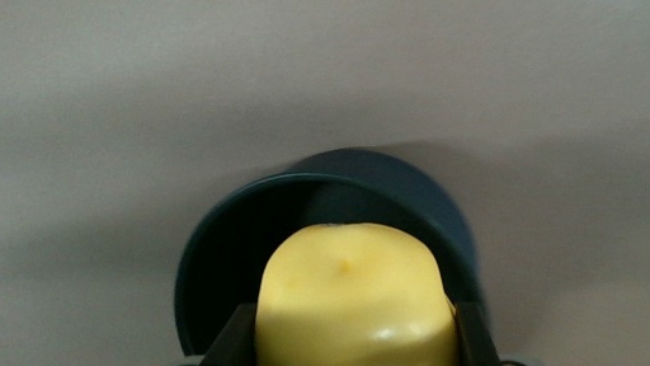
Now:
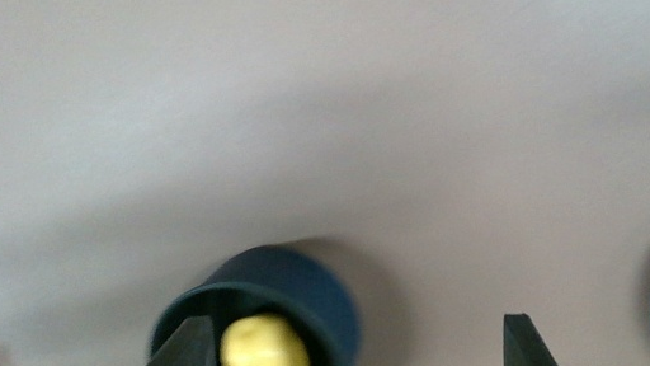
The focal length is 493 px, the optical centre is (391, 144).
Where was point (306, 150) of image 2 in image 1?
[427, 11]
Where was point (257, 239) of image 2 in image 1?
[334, 140]
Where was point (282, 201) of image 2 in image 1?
[380, 86]
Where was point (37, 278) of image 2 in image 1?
[18, 176]
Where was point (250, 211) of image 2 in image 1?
[330, 98]
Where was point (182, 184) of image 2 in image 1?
[235, 53]
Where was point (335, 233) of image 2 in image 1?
[452, 139]
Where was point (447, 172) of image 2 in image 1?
[636, 57]
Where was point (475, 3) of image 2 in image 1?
out of view
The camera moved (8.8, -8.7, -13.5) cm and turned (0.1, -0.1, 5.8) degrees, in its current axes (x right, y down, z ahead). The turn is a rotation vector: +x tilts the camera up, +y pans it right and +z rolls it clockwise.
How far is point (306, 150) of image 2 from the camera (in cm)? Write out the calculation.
In image 1: (427, 11)
Lens distortion: small
Corrected for the turn = (427, 11) rotated by (-0.1, 0.1, -5.8) degrees = (414, 9)
Disparity in y = 9 − 150 = -141 px
Pixels from centre = 9 − 144 = -135 px
Depth = (focal length × move down − pixels from centre × move ahead) ÷ disparity = (493 × (-8.7) − (-135) × (-13.5)) ÷ (-141) = (-4289.1 − 1822.5) ÷ (-141) = -6111.6 ÷ (-141) = 43.3 cm
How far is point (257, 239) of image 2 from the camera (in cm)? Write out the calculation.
In image 1: (334, 140)
Lens distortion: small
Corrected for the turn = (334, 140) rotated by (-0.1, 0.1, -5.8) degrees = (335, 147)
Disparity in y = 147 − 239 = -92 px
Pixels from centre = 147 − 144 = 3 px
Depth = (focal length × move down − pixels from centre × move ahead) ÷ disparity = (493 × (-8.7) − 3 × (-13.5)) ÷ (-92) = (-4289.1 − (-40.5)) ÷ (-92) = -4248.6 ÷ (-92) = 46.2 cm
